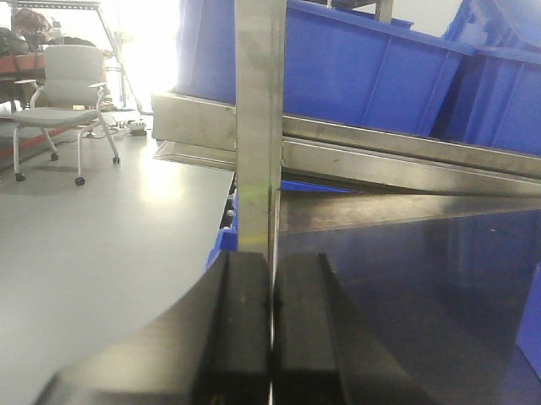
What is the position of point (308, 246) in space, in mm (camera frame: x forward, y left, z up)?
(449, -51, -69)

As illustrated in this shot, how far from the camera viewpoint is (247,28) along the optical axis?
52.6cm

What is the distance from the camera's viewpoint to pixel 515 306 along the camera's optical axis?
1.161ft

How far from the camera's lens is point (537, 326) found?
326mm

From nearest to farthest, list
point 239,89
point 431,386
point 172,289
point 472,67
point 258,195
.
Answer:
point 431,386
point 239,89
point 258,195
point 472,67
point 172,289

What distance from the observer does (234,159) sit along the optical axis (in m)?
0.636

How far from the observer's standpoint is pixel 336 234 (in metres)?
0.479

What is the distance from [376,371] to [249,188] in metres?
0.530

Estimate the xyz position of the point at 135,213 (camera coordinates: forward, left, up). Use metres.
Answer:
(2.359, 0.707, -0.170)

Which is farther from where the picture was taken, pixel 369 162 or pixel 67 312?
pixel 67 312

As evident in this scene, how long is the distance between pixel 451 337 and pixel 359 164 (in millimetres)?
321

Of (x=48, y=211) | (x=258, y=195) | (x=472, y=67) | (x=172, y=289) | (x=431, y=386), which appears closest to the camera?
(x=431, y=386)

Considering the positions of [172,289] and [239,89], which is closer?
[239,89]

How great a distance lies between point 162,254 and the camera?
75.83 inches

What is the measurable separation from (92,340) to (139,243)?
2.208 ft

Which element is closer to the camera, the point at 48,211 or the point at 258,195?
the point at 258,195

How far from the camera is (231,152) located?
637 millimetres

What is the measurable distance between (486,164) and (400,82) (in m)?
0.184

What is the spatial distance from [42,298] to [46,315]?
0.118m

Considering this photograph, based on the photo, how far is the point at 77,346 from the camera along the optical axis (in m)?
1.375

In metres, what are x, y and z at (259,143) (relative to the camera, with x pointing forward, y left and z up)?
(0.575, 0.003, 0.054)

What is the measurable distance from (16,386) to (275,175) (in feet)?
3.720

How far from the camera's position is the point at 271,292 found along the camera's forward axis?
101mm
